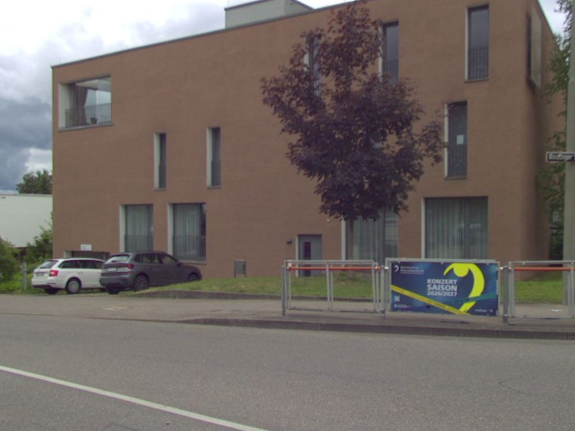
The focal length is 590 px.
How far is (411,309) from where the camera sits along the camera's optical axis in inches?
415

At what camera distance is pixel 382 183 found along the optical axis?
15.7 meters

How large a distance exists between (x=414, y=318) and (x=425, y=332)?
1.19 m

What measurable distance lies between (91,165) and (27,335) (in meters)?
19.6

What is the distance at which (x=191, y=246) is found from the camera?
26959 mm

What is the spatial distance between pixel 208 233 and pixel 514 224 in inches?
492

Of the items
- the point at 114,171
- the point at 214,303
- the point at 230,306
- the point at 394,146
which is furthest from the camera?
the point at 114,171

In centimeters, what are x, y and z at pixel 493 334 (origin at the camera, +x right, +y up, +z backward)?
(328, -185, -960)

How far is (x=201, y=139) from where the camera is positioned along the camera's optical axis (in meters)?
26.0

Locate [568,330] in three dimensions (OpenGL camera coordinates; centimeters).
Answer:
(440, -175, -946)

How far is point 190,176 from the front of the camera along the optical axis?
26.4 m

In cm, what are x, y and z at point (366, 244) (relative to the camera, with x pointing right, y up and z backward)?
(301, -110, -2292)

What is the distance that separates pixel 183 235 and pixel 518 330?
776 inches

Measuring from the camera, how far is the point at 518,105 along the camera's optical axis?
1962 centimetres

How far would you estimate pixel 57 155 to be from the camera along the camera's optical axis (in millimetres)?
30899

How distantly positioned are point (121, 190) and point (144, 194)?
1491 mm

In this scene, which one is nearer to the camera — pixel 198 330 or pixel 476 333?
pixel 476 333

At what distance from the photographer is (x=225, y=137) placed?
83.5ft

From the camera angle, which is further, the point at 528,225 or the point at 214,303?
the point at 528,225

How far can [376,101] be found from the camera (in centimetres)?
1701

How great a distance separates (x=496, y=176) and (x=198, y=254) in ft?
43.3

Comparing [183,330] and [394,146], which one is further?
[394,146]

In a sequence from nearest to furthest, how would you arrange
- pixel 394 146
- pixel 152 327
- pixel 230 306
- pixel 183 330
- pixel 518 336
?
pixel 518 336, pixel 183 330, pixel 152 327, pixel 230 306, pixel 394 146
